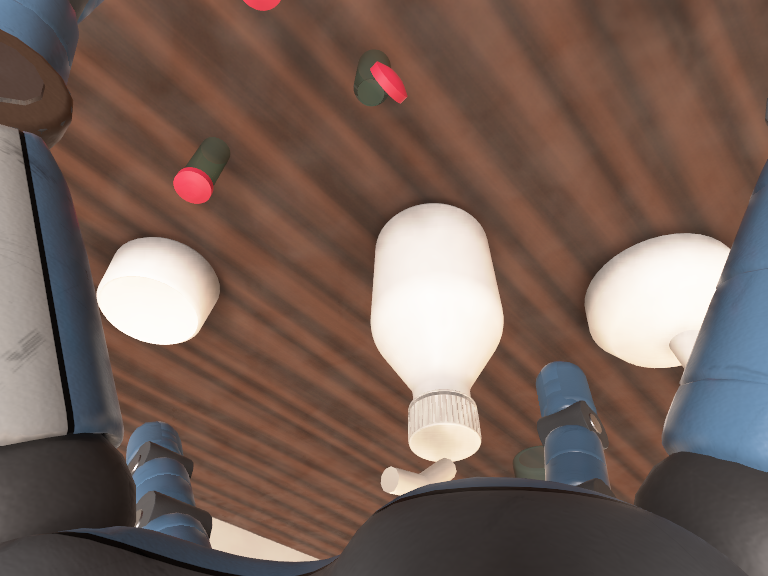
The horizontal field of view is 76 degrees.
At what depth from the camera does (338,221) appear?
41.2cm

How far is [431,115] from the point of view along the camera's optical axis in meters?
0.350

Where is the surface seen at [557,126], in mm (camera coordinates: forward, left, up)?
(353, -124, 116)

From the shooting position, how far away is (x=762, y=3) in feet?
0.979

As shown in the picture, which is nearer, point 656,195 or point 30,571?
point 30,571

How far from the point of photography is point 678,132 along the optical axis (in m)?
0.353

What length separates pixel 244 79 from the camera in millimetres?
337

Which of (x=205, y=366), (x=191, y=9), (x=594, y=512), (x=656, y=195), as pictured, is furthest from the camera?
(x=205, y=366)

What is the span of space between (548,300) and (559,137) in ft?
0.536

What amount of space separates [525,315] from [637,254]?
11.4cm

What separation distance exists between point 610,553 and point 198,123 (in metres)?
0.386

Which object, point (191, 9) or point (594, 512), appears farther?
point (191, 9)

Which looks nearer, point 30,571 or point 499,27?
point 30,571

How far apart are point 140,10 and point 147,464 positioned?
28.0 centimetres

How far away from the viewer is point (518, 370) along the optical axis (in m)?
0.533

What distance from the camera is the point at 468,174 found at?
380 mm

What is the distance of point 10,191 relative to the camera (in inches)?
2.44

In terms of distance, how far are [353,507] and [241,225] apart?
52.7 cm

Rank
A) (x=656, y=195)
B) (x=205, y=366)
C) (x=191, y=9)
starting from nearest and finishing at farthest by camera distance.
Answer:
(x=191, y=9) < (x=656, y=195) < (x=205, y=366)

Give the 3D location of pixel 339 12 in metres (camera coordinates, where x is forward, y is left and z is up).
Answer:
(0.309, 0.028, 0.173)

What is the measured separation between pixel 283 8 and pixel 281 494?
0.656 metres

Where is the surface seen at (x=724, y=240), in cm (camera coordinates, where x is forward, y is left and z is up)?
(41.3, -28.6, 4.0)

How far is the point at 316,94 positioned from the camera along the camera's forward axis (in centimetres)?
34.3
